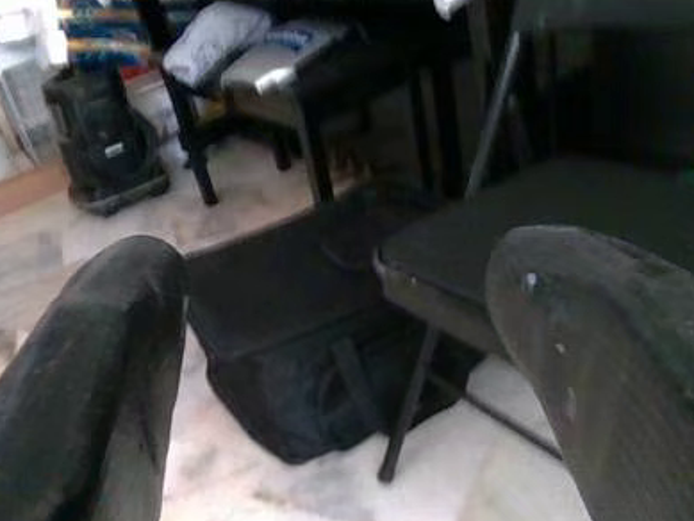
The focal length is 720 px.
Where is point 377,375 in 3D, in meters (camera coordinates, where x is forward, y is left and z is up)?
(1.084, -0.042, -0.171)

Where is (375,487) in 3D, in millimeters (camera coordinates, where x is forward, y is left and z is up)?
(1072, -39, -334)

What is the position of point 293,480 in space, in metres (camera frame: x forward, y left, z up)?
(1.105, 0.084, -0.338)

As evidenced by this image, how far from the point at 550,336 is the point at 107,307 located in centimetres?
5.1

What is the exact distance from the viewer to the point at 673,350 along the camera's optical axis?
6.9 centimetres

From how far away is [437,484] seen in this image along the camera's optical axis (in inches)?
41.71

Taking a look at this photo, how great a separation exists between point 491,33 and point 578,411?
1016 millimetres

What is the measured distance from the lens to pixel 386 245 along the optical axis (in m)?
0.863

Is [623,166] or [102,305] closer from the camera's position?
[102,305]

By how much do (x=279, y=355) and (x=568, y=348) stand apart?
0.946 metres

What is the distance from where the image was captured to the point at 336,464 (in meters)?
1.120

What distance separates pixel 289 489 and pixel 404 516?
7.07 inches

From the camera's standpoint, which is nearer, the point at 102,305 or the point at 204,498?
the point at 102,305

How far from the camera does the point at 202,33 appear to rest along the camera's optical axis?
1525mm

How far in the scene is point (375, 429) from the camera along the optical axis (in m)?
1.128

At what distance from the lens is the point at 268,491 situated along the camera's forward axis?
3.592 feet

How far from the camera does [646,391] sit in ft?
0.234

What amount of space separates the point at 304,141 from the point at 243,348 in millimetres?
506

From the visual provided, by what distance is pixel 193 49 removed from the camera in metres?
1.511
